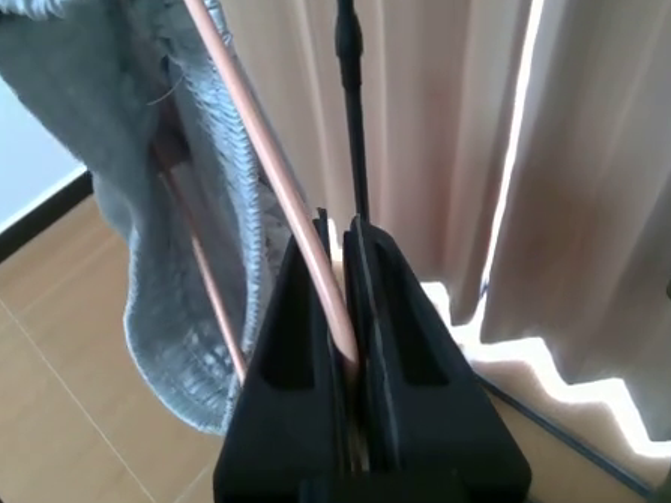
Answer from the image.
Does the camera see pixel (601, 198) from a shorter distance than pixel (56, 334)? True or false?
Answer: true
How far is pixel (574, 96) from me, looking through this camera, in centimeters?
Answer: about 59.9 centimeters
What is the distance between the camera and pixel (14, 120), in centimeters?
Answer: about 149.0 centimeters
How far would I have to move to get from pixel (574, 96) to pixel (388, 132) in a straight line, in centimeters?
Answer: about 33.7 centimeters
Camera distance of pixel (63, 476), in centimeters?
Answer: about 113.7 centimeters
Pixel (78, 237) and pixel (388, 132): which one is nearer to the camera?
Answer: pixel (388, 132)
